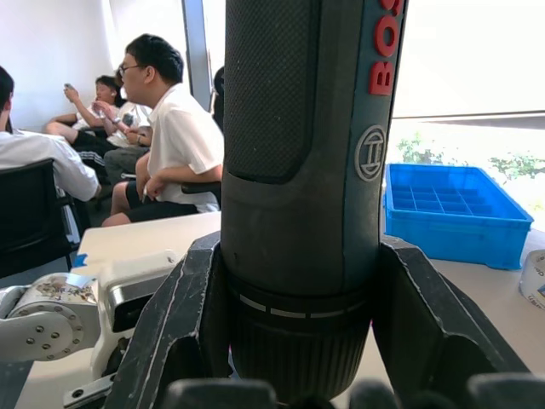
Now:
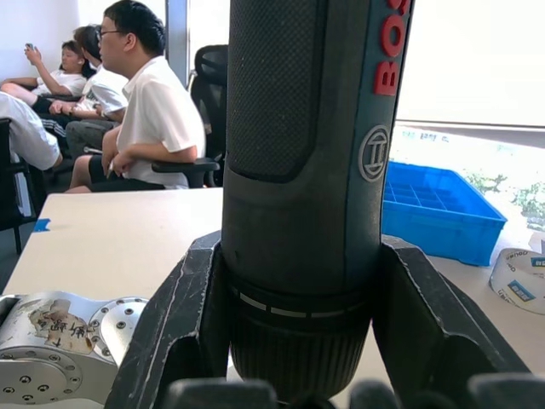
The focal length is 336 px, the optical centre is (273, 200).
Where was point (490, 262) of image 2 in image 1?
[521, 265]
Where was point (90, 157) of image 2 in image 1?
[126, 183]
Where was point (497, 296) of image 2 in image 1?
[528, 302]
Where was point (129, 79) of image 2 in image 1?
[152, 109]
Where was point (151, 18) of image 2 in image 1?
[167, 49]
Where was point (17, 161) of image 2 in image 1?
[62, 195]
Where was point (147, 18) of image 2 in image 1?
[164, 50]
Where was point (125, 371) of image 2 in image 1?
on the gripper
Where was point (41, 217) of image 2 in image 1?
[79, 253]
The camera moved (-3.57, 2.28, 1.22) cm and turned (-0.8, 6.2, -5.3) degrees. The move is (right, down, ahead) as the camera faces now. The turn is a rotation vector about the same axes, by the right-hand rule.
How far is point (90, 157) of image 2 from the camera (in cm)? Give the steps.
In image 1: (126, 183)
Lens distortion: small
Corrected for the turn = (126, 183) rotated by (0.8, -6.2, 5.3) degrees = (83, 161)
Disparity in x = 83 - 90 = -7 px, too small to triangulate
Estimated depth ≈ 148.6 cm
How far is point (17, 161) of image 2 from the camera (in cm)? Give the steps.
In image 1: (62, 195)
Lens distortion: small
Corrected for the turn = (62, 195) rotated by (0.8, -6.2, 5.3) degrees = (9, 167)
Disparity in x = 9 - 17 = -8 px, too small to triangulate
Estimated depth ≈ 115.1 cm
